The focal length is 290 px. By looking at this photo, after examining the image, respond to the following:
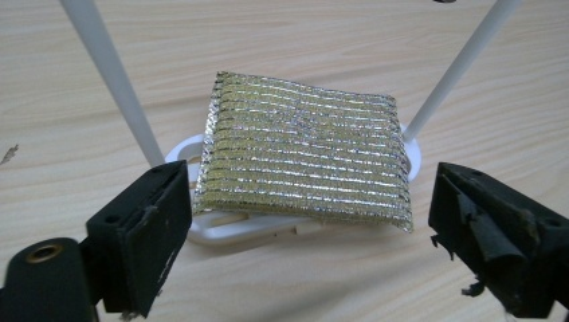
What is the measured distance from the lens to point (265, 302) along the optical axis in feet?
0.530

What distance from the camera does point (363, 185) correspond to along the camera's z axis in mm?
167

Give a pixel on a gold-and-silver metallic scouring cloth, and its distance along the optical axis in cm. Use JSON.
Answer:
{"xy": [305, 152], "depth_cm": 16.9}

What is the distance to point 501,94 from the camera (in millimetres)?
271

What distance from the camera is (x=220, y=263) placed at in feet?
0.557

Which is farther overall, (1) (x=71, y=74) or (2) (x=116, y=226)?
(1) (x=71, y=74)

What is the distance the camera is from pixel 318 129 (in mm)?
177

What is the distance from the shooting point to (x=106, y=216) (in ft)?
0.213

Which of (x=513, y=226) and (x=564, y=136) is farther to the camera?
(x=564, y=136)

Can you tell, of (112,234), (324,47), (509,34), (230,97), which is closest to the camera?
(112,234)

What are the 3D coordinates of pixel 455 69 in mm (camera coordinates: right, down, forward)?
(84, -45, 143)

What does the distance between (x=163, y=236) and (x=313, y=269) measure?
4.63 inches

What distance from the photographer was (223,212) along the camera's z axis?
0.163 metres

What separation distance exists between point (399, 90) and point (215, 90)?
16.6 centimetres

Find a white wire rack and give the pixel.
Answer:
[222, 232]

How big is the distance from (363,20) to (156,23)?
0.211 m

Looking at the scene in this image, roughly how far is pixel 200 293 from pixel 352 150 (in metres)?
0.119

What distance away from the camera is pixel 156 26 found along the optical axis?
27.5cm

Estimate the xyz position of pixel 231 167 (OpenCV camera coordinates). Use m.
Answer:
(-0.029, 0.003, 0.161)
